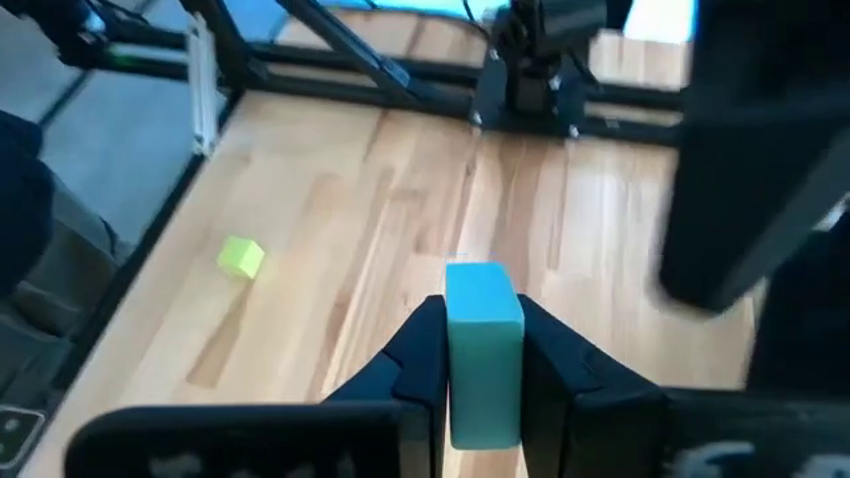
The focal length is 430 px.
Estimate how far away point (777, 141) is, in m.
0.075
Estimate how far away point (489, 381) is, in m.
0.084
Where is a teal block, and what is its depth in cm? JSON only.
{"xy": [481, 344], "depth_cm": 8.2}
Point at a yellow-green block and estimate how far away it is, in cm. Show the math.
Position in the image: (241, 256)
Endpoints: (224, 249), (260, 265)
Span in the image = sqrt((260 - 224)**2 + (265 - 249)**2) = 39 px
Real span ~ 3.7 cm
Distance = focal length * real span / span in the image = 430 * 3.7 / 39 = 40.8 cm
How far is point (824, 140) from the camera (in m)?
0.071
